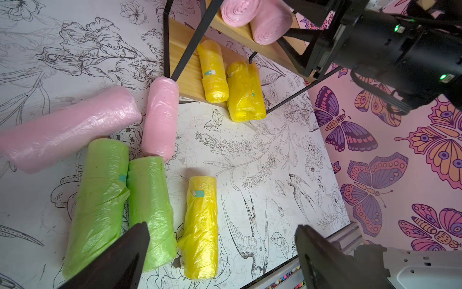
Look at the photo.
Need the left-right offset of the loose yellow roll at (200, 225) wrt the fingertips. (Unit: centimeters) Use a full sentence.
The left/right displacement of the loose yellow roll at (200, 225) relative to the tool tip is 3.6cm to the left.
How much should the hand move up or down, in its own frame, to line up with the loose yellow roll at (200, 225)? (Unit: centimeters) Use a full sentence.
The gripper's vertical error to the loose yellow roll at (200, 225), expressed in its own frame, is 13.3cm down.
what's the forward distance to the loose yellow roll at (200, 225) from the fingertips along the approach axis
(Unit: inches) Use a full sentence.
Only counting the approach direction, the loose yellow roll at (200, 225) is forward of the fingertip plane by 4.2in.
